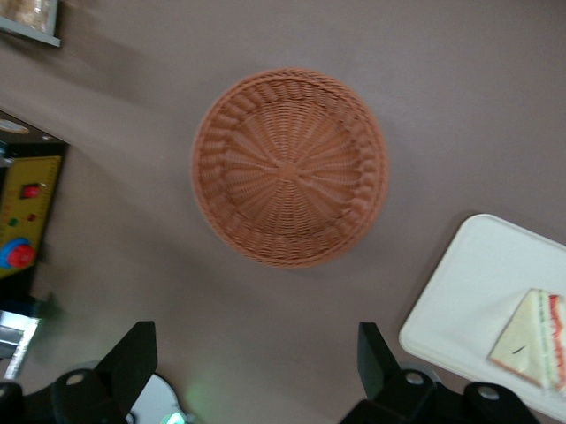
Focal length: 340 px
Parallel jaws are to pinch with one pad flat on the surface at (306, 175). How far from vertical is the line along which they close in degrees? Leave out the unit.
2

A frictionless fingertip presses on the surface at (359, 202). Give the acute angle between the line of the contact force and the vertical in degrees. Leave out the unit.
53

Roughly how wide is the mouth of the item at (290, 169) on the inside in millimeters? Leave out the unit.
271

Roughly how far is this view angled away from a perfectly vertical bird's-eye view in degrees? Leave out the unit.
15

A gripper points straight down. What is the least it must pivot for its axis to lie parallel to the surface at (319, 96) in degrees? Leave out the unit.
26

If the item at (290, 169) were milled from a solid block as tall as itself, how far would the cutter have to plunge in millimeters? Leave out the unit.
47

